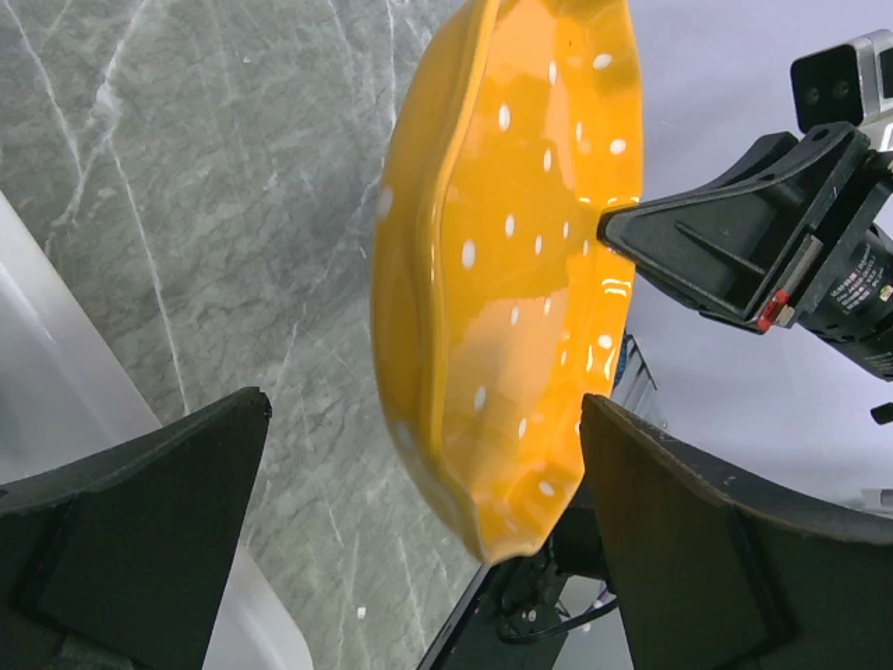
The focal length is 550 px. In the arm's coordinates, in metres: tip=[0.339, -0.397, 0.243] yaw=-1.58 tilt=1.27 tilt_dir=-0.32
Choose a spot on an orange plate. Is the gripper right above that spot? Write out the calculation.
Orange plate: pixel (500, 299)
Going straight down, the gripper lands at: (152, 440)
Error right in the image ~ 0.036 m
Error up in the image ~ 0.038 m
Image right, in the arm's axes = (cos(yaw), sin(yaw)) = (cos(-1.58), sin(-1.58)) = (-0.009, -1.000)
Image up, in the arm's axes = (-sin(yaw), cos(yaw)) = (1.000, -0.009)
Move = error right * image right + error up * image up = 0.036 * (-0.009, -1.000) + 0.038 * (1.000, -0.009) = (0.038, -0.036) m
Target = tip + move = (0.339, -0.397) + (0.038, -0.036) = (0.377, -0.433) m
Length of the move = sqrt(0.038**2 + (-0.036)**2) = 0.052 m
Lined up (within 0.02 m)? 0.052 >= 0.02, so no
